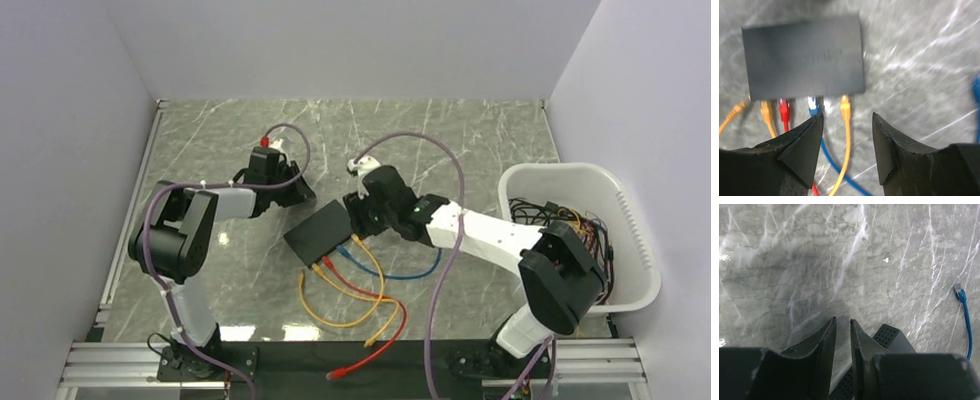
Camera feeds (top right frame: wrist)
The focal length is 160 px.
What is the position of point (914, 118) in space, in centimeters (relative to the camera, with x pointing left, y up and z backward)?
(-8.7, -3.1, -22.4)

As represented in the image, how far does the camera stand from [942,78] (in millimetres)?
214

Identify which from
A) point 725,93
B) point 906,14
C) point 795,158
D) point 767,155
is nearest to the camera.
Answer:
point 767,155

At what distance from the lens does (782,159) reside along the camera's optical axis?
0.064 m

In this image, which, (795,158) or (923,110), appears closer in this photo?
(795,158)

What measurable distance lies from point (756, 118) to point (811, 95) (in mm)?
104

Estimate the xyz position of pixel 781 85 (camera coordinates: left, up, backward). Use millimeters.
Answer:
(99, 17, -224)

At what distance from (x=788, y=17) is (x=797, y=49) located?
5.3 cm

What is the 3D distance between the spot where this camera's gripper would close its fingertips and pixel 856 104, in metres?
0.083

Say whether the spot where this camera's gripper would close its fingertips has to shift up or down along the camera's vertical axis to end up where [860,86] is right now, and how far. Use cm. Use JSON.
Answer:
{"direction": "up", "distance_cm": 3.3}

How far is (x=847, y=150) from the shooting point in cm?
22.9

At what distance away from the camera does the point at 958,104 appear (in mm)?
215

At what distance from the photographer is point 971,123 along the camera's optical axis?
0.708ft

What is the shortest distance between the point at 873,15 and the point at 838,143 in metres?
0.187

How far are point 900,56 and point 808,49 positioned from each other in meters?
0.124

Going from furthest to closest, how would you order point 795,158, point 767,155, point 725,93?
1. point 725,93
2. point 795,158
3. point 767,155

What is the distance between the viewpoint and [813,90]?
22.3 centimetres

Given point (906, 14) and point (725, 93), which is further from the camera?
point (725, 93)

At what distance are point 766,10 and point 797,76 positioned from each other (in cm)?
10.9

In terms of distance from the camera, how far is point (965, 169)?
3.1 centimetres

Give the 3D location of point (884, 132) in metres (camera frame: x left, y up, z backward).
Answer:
(-0.019, -0.021, -0.096)

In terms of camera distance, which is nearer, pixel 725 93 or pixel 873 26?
pixel 873 26

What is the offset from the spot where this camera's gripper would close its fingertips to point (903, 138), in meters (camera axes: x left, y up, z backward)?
(-0.034, -0.004, 0.061)

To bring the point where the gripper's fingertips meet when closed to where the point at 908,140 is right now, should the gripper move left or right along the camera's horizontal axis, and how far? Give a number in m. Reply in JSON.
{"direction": "right", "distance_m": 0.035}

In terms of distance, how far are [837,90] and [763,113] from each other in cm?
11.4

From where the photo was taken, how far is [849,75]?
8.57 inches

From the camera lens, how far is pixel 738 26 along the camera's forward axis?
23.9 cm
